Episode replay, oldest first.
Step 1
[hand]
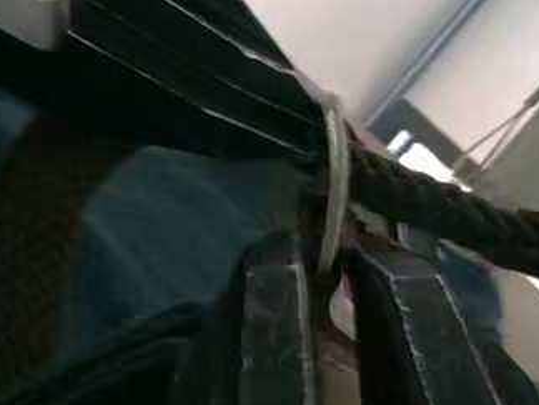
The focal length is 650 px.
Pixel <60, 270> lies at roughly 11.7 centimeters from the camera.
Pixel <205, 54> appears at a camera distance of 10.9 centimeters.
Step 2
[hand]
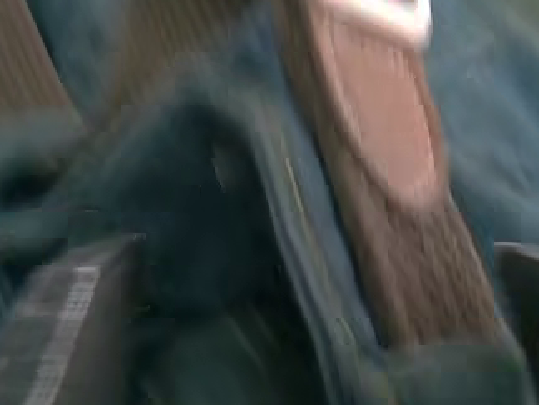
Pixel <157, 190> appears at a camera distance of 10.4 centimeters.
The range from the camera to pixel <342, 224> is 9.4 centimeters.
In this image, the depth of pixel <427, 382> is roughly 8.7 centimeters.
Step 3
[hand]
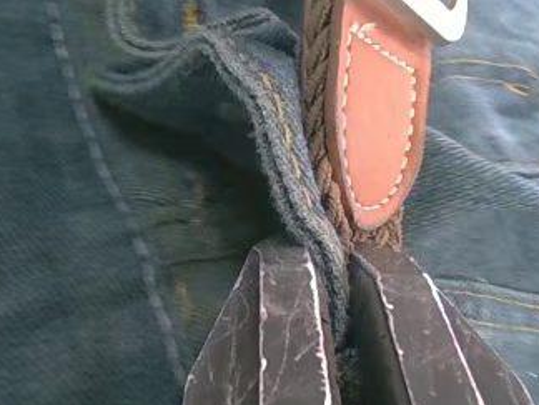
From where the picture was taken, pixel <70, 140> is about 11.2 centimeters away.
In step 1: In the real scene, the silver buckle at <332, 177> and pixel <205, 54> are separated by 3.0 centimeters, point to point.
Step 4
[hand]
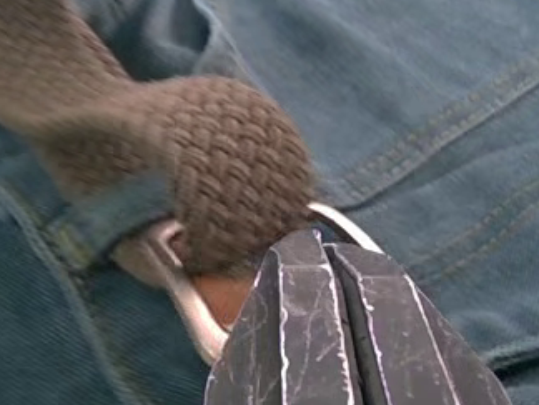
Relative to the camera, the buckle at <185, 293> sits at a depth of 12.6 centimeters.
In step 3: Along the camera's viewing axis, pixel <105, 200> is 11.0 centimeters out.
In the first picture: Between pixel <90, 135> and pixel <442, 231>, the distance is 6.4 centimeters.
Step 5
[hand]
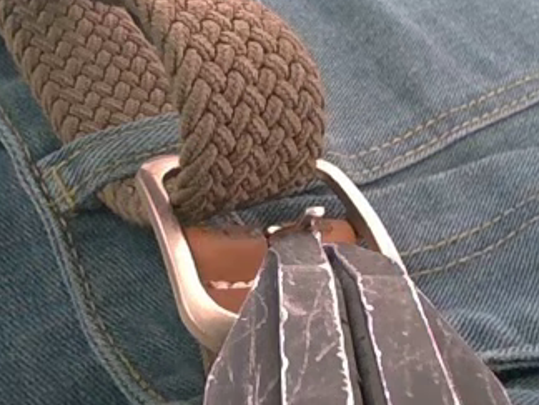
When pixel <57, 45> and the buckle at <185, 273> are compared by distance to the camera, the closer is the buckle at <185, 273>.
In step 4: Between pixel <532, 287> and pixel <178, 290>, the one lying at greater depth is pixel <532, 287>.
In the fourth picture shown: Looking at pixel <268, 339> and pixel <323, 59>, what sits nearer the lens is pixel <268, 339>.
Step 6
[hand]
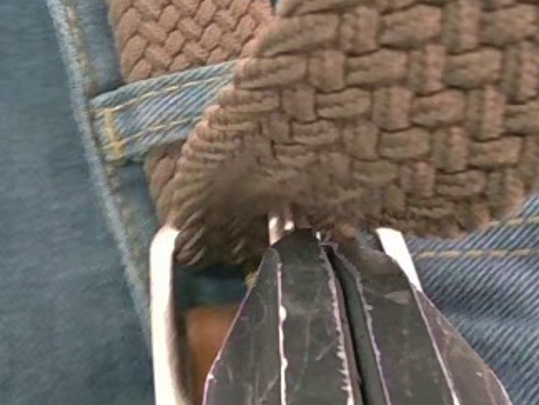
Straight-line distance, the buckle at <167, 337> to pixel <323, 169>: 4.3 centimeters.
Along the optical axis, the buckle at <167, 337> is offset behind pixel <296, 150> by 3.0 centimeters.
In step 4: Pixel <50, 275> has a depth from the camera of 15.7 centimeters.
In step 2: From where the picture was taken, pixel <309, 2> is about 10.2 centimeters away.
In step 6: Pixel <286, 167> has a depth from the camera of 7.7 centimeters.
